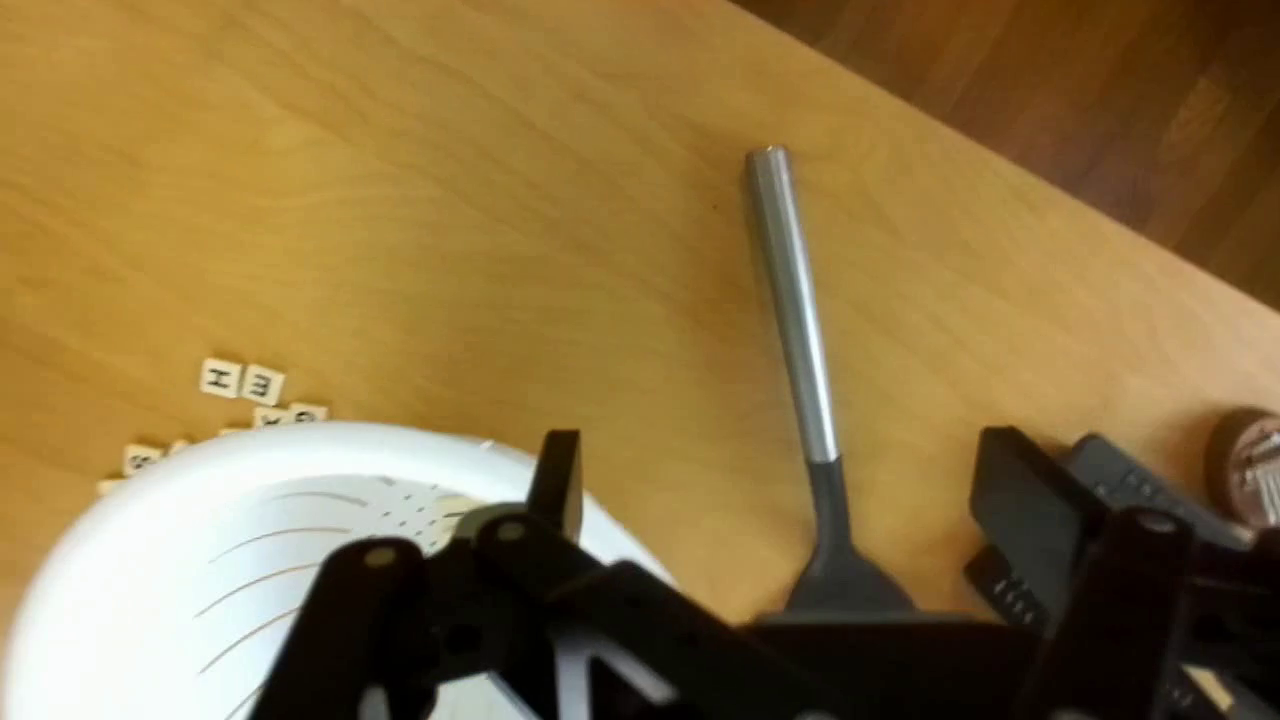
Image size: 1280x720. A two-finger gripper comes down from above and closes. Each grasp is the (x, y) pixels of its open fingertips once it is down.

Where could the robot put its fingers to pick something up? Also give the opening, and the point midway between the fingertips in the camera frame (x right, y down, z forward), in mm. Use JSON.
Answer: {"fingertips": [[760, 426], [870, 401]], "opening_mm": 59, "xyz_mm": [90, 26, 389]}

